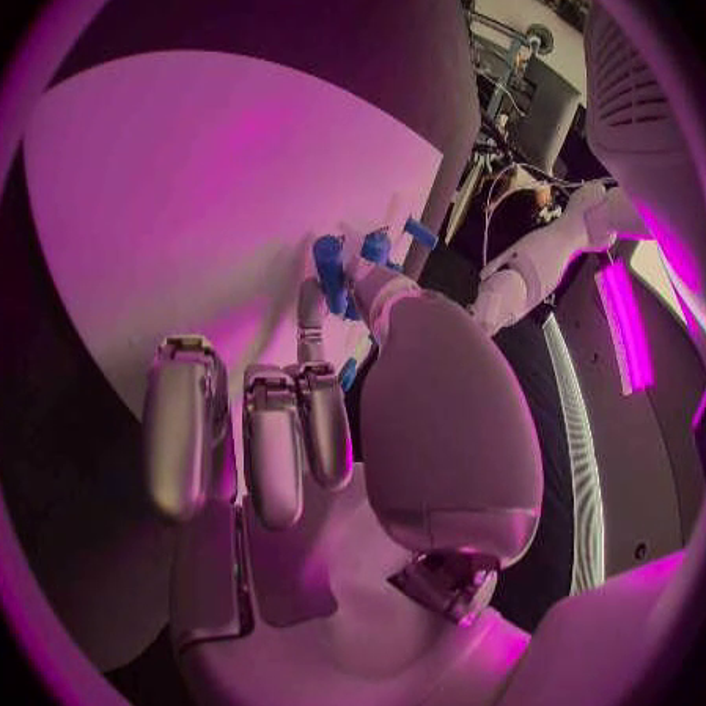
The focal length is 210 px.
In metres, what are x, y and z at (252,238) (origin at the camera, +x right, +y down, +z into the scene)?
(-0.045, -0.041, 0.083)

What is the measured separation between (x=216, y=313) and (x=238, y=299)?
1.3 centimetres

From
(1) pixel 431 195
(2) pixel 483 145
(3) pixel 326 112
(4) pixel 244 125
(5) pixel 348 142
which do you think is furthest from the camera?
(2) pixel 483 145

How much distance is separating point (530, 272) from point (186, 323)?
0.48 m

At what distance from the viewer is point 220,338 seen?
3.73 inches

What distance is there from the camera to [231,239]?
0.243 feet

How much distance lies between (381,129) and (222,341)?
0.15 m

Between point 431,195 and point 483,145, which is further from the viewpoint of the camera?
point 483,145

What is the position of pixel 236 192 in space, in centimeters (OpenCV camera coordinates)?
(-4.4, -4.9, 6.5)

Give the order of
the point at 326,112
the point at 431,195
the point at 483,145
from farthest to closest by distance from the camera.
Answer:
the point at 483,145 → the point at 431,195 → the point at 326,112

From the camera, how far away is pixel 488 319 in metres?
0.34

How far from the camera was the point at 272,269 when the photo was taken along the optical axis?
105mm

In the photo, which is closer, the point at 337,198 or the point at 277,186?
the point at 277,186

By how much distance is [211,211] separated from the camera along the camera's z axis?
2.35 inches

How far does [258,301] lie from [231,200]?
49 millimetres

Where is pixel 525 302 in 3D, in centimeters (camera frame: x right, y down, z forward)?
(33.6, -7.5, 32.6)

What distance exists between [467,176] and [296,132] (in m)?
1.77

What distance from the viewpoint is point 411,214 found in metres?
0.25

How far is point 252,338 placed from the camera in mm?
117

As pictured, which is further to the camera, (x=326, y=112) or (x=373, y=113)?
(x=373, y=113)

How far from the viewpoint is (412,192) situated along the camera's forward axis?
22.0 cm

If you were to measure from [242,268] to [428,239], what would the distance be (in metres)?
0.22

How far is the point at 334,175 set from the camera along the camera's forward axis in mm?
105
